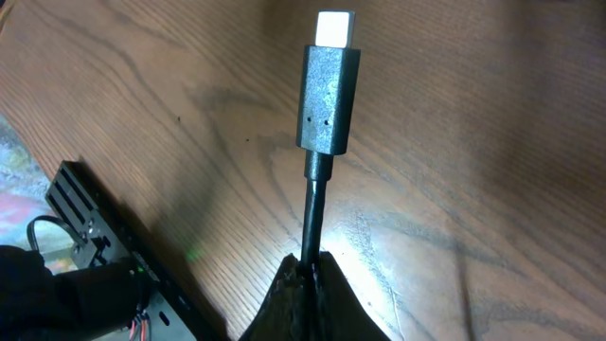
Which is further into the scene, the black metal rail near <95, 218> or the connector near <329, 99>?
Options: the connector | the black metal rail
the black metal rail

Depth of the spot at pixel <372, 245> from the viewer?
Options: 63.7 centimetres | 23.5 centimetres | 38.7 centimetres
23.5 centimetres

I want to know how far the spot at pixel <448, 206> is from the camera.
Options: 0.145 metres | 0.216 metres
0.216 metres

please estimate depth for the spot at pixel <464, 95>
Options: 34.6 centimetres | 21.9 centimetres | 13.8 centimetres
21.9 centimetres

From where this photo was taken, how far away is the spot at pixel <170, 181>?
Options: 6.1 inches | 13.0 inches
13.0 inches

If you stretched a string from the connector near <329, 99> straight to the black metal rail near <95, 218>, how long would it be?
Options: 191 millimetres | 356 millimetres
356 millimetres

